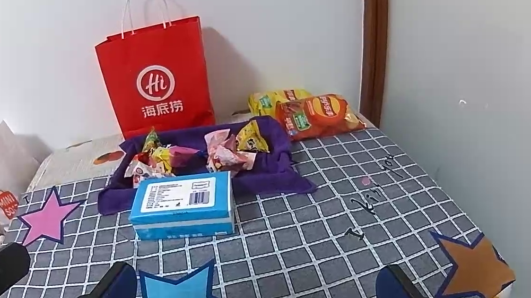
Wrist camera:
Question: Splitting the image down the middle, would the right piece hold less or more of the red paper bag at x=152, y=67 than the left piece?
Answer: Less

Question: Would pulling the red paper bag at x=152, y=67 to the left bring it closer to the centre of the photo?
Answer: No

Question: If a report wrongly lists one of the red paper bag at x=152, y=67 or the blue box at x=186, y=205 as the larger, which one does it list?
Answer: The blue box

